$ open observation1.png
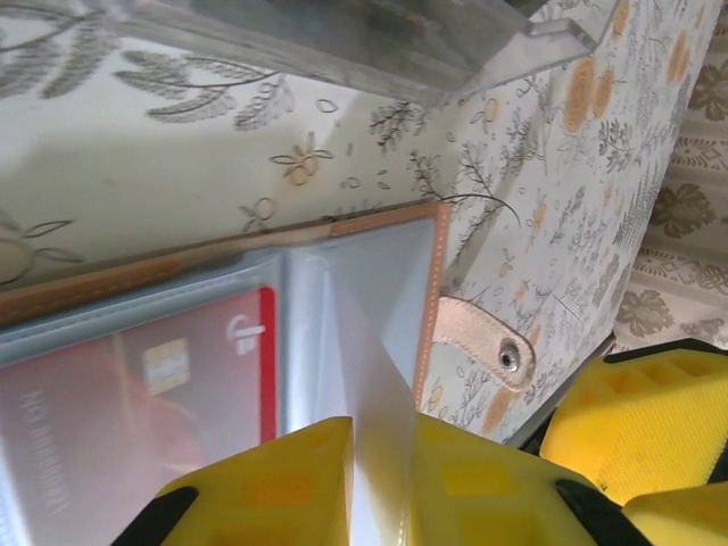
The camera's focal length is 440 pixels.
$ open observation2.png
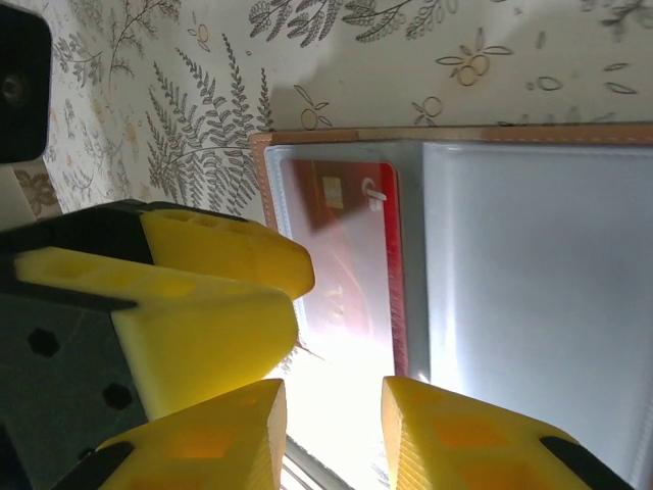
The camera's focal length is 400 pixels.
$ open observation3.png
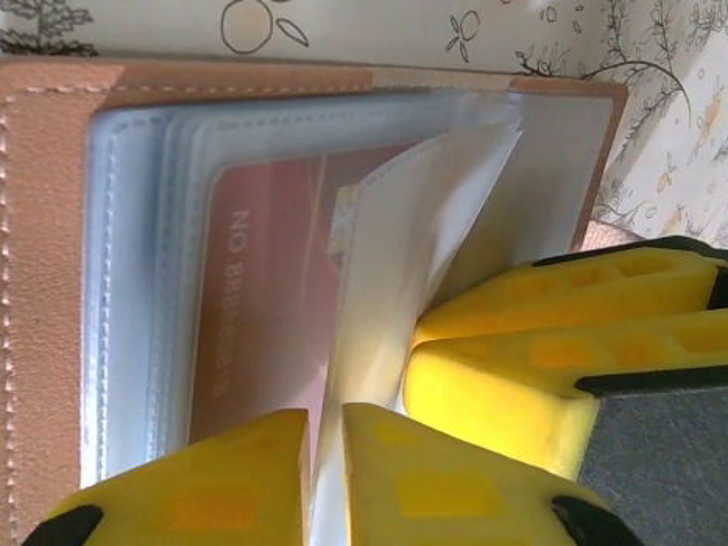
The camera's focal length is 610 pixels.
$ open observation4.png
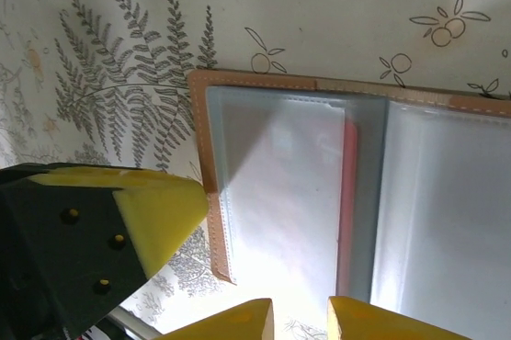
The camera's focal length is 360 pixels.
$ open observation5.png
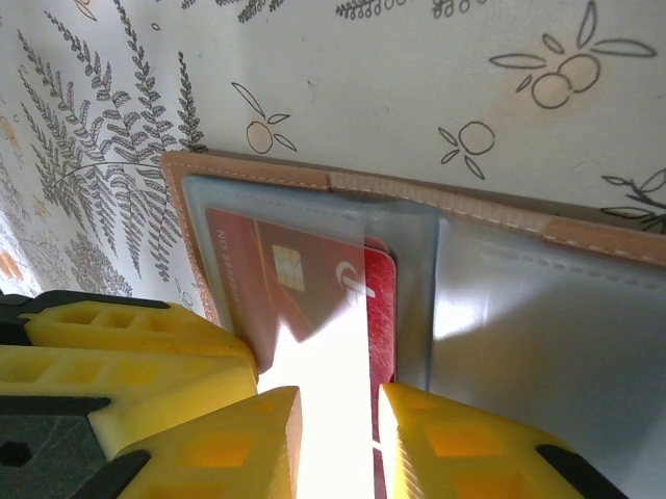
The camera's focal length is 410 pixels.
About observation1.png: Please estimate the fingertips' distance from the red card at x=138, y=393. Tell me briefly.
My estimate: 49 millimeters.

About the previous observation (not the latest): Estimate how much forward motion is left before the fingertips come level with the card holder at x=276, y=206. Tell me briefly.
Approx. 51 millimeters.

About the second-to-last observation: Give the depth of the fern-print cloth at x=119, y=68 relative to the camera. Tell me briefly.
Roughly 179 millimeters.

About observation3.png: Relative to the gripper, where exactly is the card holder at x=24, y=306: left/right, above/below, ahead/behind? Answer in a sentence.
The card holder at x=24, y=306 is 35 millimeters to the left, 32 millimeters up and 11 millimeters back.

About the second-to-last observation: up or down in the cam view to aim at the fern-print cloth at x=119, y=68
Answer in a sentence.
Move the hand up.

